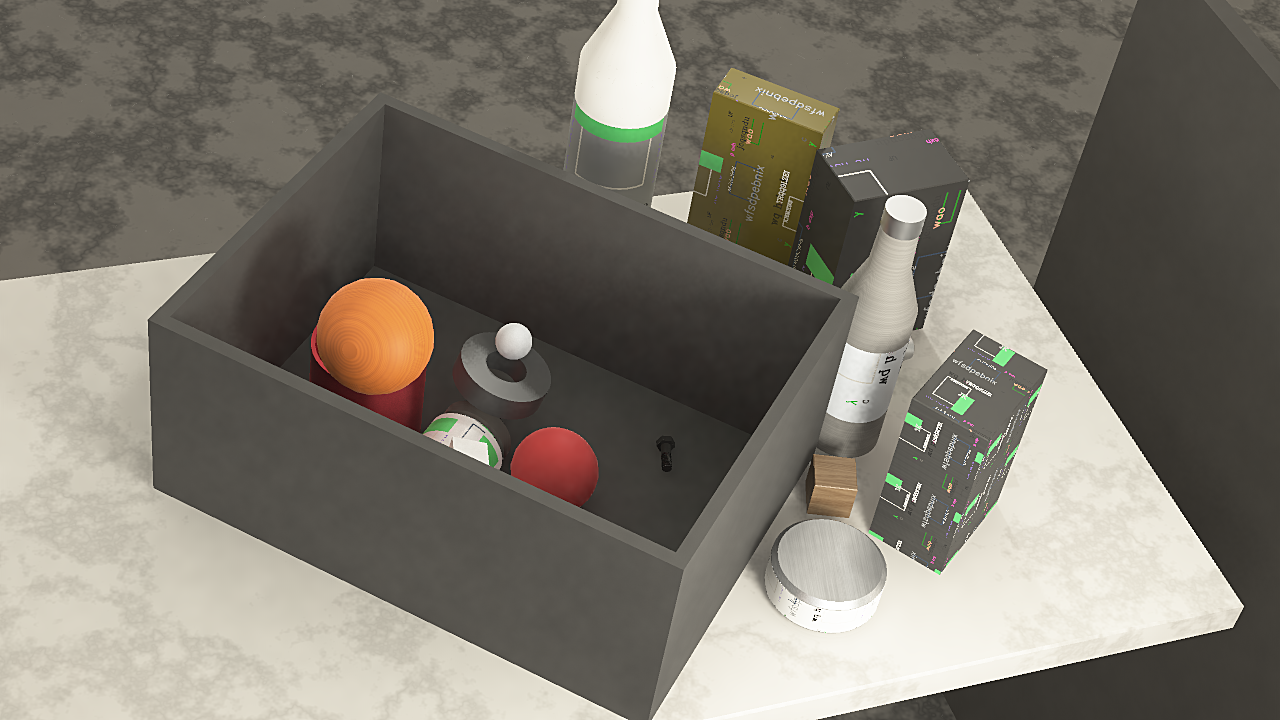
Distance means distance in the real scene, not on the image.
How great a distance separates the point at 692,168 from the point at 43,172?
2.959 ft

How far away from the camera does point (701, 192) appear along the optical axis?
1754 mm

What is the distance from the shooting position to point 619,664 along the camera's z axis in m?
1.434

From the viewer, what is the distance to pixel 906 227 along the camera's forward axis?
1523mm

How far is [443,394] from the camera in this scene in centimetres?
165.6

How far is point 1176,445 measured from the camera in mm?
1955

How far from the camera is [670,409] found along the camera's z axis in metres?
1.678

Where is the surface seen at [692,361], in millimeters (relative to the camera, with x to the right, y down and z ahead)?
(40, 1, 1650)

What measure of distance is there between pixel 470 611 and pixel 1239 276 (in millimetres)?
759

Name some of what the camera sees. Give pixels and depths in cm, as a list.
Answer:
- can (825, 575): 153.7 cm

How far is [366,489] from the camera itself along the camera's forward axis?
4.731 feet

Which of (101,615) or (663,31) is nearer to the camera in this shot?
(101,615)

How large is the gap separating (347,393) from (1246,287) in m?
0.781

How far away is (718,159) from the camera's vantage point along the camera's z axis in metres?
1.725

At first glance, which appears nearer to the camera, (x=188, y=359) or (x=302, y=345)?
(x=188, y=359)

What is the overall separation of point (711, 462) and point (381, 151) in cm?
35.0

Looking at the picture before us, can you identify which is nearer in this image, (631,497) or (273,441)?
(273,441)

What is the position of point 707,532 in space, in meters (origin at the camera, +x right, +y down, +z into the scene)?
(0.043, 0.110, 1.371)
